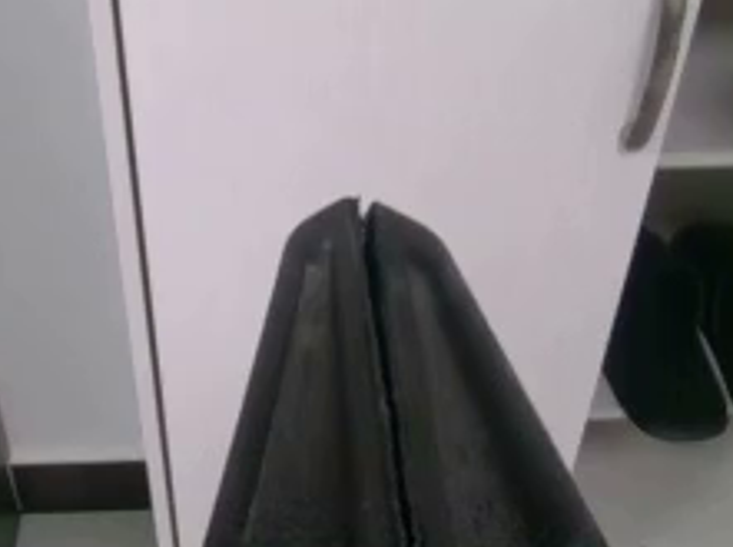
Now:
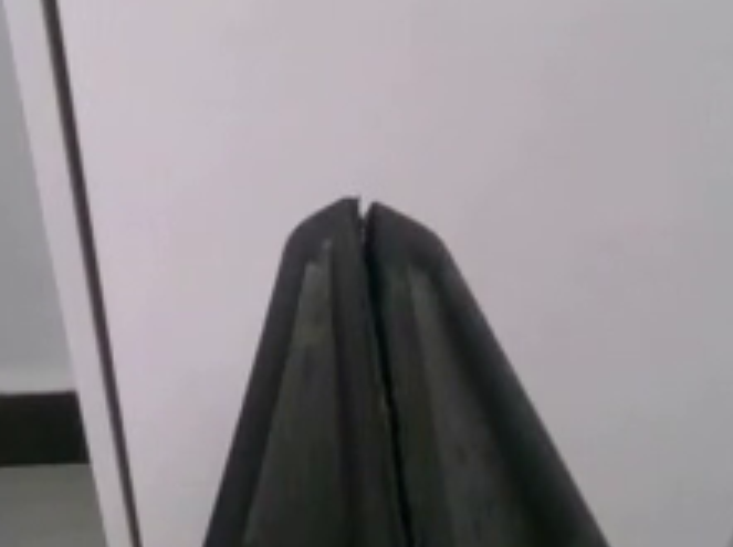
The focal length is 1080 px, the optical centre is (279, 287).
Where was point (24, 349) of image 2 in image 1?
[87, 431]
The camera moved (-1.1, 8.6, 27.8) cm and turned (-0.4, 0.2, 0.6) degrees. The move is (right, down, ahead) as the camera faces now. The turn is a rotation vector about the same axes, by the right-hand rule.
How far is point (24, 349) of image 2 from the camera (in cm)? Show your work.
In image 1: (87, 431)
Lens distortion: small
Corrected for the turn = (87, 431) rotated by (0.4, -0.2, -0.6) degrees = (85, 425)
Disparity in y = 425 - 349 = 76 px
Pixels from centre = 425 - 287 = 138 px
Depth = (focal length · move down - pixels from centre · move ahead) / disparity = (1080 · 8.6 - 138 · 27.8) / 76 = (9288 - 3836.4) / 76 = 5451.6 / 76 = 71.7 cm
